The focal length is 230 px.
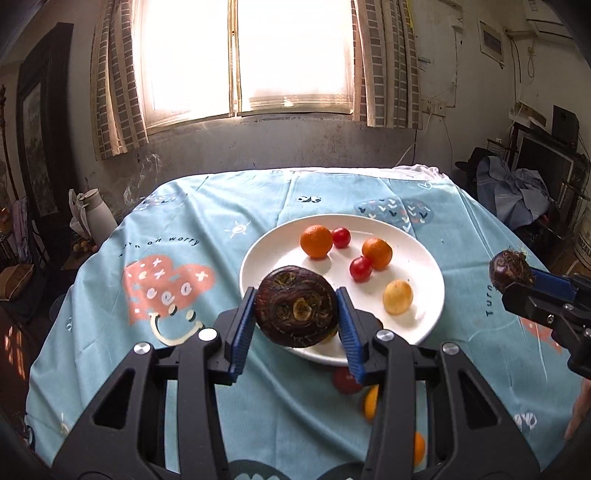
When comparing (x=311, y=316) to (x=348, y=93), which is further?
(x=348, y=93)

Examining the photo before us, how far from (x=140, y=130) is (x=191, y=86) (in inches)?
12.63

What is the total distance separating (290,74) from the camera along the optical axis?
85.6 centimetres

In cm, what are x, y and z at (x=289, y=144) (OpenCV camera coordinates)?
(-3.1, -42.8, 102.7)

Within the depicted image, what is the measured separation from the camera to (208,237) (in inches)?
13.36

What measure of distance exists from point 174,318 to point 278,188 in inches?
15.29

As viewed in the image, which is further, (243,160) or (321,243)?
(243,160)

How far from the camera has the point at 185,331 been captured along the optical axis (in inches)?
8.75

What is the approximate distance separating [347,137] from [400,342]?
1.105 m

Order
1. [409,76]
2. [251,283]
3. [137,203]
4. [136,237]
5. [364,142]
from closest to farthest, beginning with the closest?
[251,283], [136,237], [409,76], [137,203], [364,142]

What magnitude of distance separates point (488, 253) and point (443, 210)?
0.143 metres

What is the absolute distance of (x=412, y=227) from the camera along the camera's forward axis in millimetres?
364

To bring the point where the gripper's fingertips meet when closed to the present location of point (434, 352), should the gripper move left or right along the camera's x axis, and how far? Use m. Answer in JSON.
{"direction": "right", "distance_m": 0.053}

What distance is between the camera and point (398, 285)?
0.229 metres

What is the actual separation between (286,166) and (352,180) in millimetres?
594

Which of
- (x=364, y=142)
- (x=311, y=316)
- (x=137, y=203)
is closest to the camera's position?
(x=311, y=316)

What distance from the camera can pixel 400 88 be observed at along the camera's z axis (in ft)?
2.455

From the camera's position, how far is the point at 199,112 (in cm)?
88.6

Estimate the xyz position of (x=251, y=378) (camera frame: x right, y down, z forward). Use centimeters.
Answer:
(-4.2, 13.9, 18.4)

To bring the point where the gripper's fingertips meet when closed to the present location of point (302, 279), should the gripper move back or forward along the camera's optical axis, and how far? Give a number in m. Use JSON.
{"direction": "back", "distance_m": 0.020}

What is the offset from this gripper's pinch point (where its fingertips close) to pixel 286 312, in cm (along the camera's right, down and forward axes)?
(-0.4, 0.2, -2.8)

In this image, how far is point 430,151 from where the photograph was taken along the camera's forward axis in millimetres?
1039

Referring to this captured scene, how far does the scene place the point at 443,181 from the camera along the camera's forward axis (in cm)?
52.8

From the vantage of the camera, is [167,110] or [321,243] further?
[167,110]

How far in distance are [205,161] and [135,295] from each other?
924 mm

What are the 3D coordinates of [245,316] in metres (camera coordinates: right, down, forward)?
(-0.022, 0.036, 0.093)

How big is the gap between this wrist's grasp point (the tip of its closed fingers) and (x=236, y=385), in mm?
134
